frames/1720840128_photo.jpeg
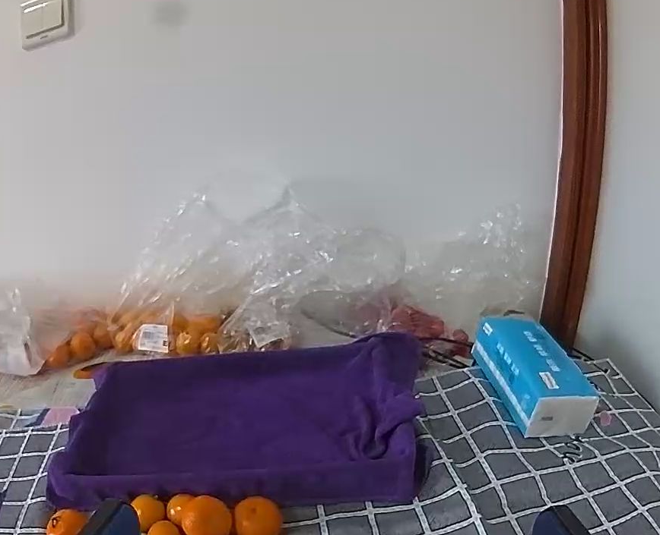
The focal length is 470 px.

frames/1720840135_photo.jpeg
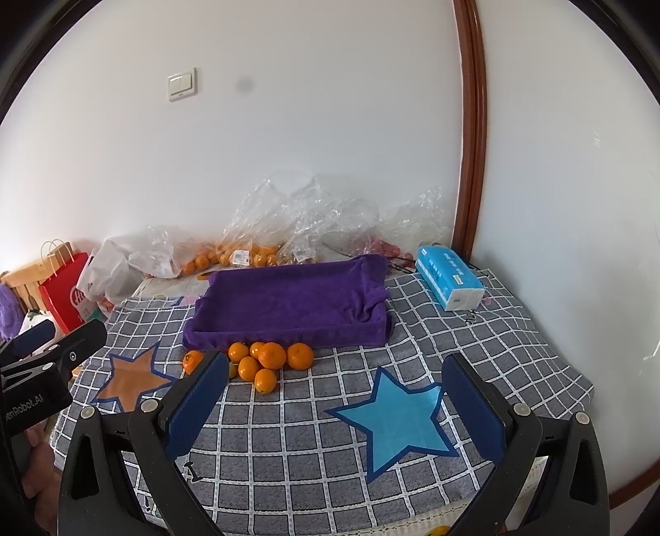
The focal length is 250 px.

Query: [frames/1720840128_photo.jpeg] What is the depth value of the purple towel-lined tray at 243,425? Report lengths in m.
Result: 0.464 metres.
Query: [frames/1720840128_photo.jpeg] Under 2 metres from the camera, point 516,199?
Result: Yes.
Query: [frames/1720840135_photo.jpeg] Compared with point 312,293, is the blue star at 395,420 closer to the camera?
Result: Yes.
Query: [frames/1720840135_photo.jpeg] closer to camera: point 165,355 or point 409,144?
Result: Point 165,355.
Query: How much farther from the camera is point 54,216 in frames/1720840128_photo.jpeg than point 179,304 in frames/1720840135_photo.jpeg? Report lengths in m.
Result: 0.152 metres.
